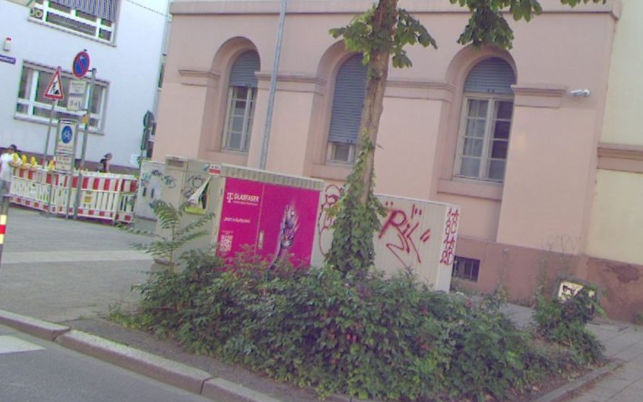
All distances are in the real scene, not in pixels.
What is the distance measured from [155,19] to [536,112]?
70.2ft

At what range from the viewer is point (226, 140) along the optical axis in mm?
16210

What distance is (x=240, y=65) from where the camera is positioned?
52.3ft

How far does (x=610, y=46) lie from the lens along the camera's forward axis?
1129 cm

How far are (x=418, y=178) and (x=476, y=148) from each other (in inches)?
46.5

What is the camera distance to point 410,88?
1302cm

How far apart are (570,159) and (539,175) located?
547 millimetres

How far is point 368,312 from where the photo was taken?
6042 mm

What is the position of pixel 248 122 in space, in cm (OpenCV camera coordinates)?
(-141, -152, 1592)

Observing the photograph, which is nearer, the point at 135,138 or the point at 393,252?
the point at 393,252

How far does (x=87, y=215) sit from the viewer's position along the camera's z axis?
1817 centimetres

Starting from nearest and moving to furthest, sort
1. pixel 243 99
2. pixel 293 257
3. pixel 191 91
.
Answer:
pixel 293 257
pixel 191 91
pixel 243 99

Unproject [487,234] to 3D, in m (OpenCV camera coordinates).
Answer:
(2.69, 0.52, 12.32)

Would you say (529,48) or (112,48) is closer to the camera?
(529,48)

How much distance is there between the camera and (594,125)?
11.1 meters

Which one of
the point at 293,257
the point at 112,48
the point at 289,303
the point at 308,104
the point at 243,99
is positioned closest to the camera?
the point at 289,303

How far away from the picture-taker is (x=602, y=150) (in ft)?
37.2

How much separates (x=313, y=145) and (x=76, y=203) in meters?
6.54

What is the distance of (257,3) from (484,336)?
10429 millimetres

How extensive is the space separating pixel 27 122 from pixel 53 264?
17.2 m

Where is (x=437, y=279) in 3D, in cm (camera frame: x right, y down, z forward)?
(144, 94, 949)

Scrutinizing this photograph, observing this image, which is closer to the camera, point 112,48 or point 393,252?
point 393,252

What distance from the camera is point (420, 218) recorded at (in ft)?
31.6
